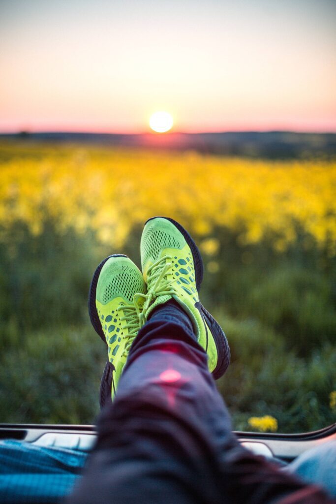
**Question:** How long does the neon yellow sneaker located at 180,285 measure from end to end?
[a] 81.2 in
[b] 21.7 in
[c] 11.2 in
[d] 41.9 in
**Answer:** c

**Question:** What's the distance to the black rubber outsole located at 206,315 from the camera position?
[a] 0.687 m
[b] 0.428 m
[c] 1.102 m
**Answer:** a

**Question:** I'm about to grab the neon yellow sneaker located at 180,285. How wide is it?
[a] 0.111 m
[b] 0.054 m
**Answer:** a

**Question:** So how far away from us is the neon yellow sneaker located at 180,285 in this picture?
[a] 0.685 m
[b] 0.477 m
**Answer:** a

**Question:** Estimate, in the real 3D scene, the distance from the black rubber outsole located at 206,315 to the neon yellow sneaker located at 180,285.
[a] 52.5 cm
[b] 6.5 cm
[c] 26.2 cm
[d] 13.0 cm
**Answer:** b

